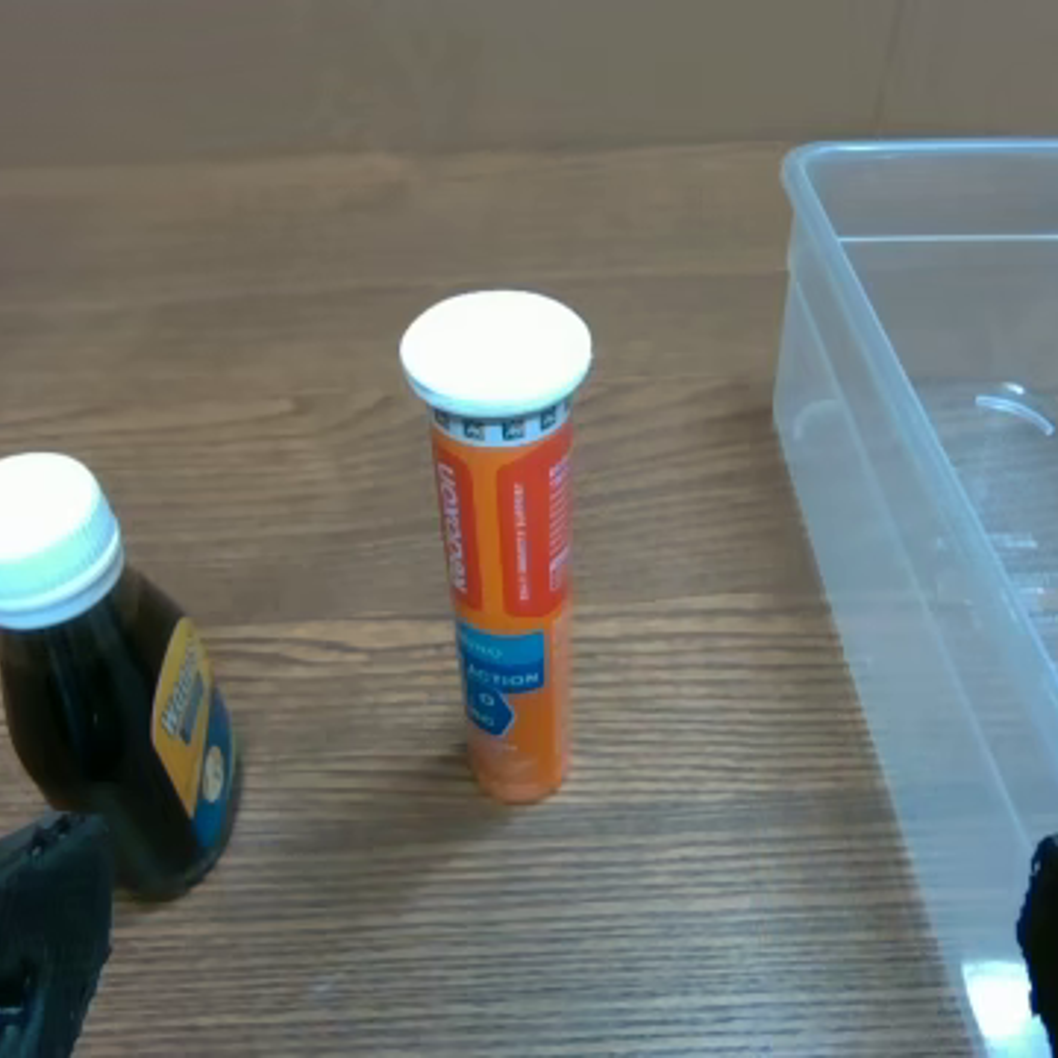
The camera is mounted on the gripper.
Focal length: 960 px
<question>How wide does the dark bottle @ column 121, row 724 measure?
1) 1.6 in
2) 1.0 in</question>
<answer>1)</answer>
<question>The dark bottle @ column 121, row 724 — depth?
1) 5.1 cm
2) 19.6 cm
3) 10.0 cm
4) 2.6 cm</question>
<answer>2)</answer>
